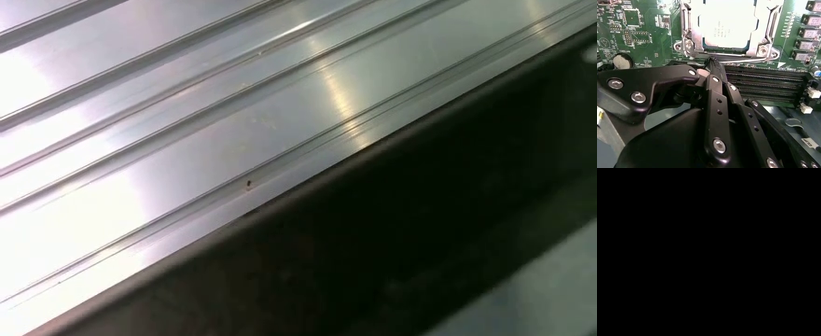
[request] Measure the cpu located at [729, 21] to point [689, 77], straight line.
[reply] approximately 0.064 m
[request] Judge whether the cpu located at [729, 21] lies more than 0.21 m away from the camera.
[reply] nope
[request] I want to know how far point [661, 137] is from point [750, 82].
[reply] approximately 0.126 m
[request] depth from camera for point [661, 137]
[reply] approximately 0.066 m
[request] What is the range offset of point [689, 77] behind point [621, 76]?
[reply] approximately 0.030 m
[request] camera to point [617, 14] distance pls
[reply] approximately 0.150 m
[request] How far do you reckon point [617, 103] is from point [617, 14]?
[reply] approximately 0.125 m
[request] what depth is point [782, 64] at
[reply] approximately 0.159 m
